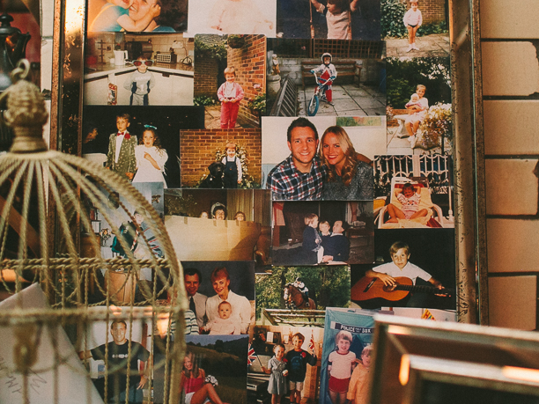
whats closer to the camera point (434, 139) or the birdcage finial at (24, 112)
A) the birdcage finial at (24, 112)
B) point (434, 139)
A
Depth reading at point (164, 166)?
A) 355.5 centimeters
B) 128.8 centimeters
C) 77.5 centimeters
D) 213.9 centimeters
C
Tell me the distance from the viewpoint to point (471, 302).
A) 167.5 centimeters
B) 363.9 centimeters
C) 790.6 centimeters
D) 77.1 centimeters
D
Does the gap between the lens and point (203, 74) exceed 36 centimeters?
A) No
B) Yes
B
